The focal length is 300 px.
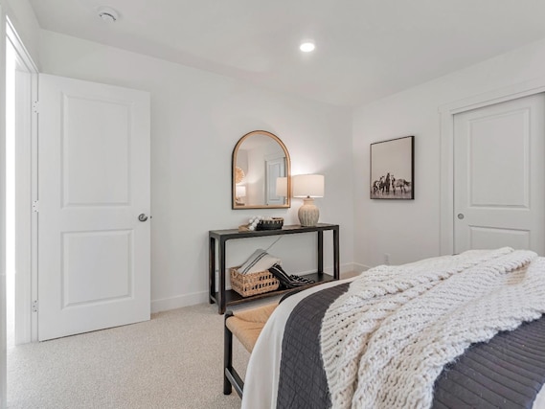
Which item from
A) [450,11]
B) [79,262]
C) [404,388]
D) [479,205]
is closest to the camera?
[404,388]

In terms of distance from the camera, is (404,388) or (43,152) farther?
(43,152)

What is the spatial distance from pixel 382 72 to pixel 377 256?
2109 mm

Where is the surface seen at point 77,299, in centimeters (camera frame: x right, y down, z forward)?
(-147, 71, 229)

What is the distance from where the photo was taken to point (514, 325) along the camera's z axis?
0.74 metres

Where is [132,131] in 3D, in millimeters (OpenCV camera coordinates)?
(-1135, -593, 2456)

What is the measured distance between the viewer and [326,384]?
822mm

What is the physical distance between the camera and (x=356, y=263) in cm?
391

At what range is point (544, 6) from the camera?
1845 mm

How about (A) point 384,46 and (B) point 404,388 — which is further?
(A) point 384,46

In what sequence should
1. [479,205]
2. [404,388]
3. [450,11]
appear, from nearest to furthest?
[404,388] → [450,11] → [479,205]

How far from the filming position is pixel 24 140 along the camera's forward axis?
214cm

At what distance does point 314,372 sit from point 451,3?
2271mm

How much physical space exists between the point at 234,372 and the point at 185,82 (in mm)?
2468

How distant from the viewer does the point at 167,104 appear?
2.74 metres

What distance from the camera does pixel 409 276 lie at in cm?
98

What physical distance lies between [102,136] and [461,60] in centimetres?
312

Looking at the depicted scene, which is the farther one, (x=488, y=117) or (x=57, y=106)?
(x=488, y=117)

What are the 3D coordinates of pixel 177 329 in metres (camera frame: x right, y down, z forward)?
(-0.74, 0.97, 2.34)

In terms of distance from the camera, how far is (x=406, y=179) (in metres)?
3.27

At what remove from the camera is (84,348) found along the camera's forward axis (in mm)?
2069

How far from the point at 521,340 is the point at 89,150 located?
2.68 meters

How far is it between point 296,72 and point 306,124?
2.55ft
